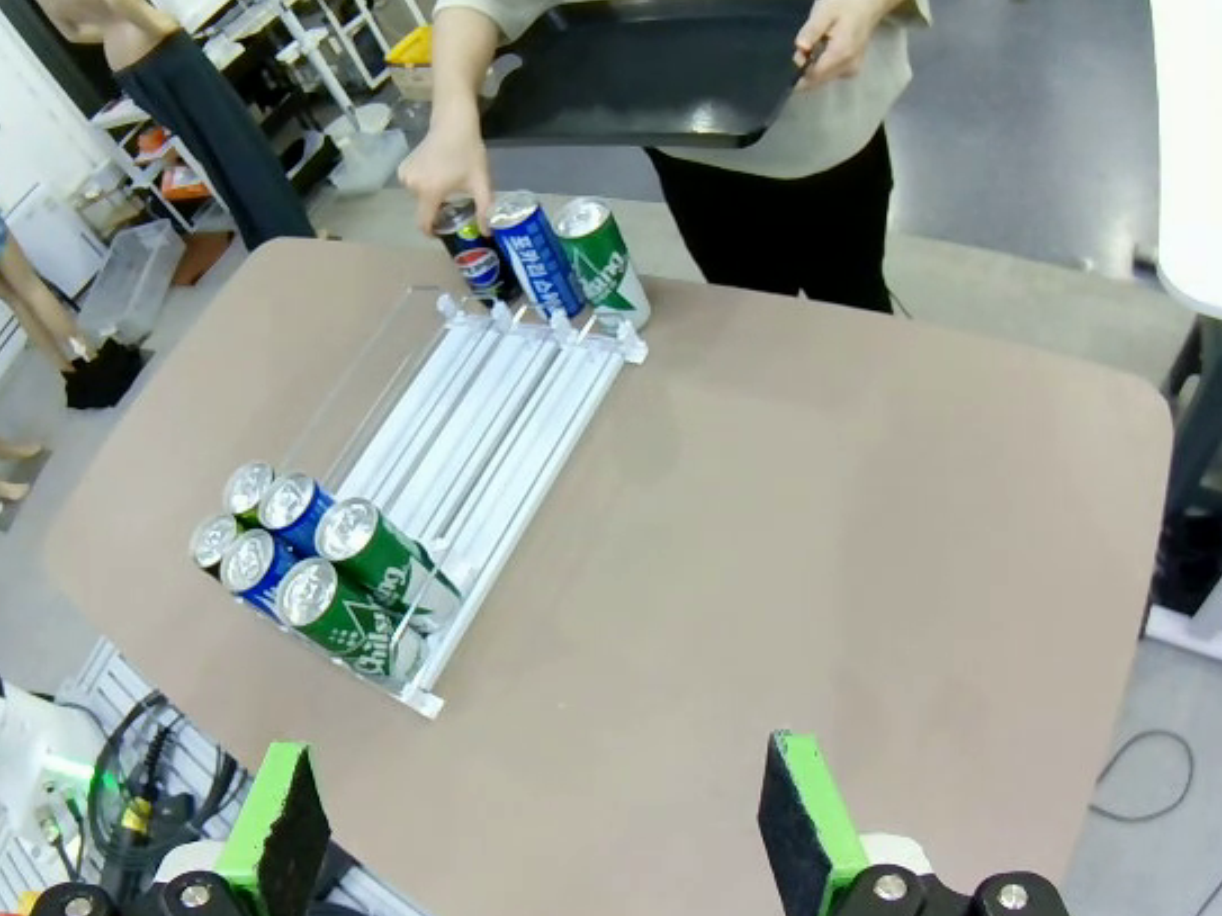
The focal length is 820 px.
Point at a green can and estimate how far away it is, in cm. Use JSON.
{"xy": [586, 223], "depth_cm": 66.8}
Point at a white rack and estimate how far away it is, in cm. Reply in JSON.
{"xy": [460, 453], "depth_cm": 75.4}
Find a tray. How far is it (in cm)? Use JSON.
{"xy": [660, 70], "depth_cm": 69.7}
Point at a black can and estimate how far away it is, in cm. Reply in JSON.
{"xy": [475, 253], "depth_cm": 78.4}
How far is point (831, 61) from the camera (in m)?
0.60
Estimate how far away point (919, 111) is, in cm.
211.5
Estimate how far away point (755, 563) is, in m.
0.59
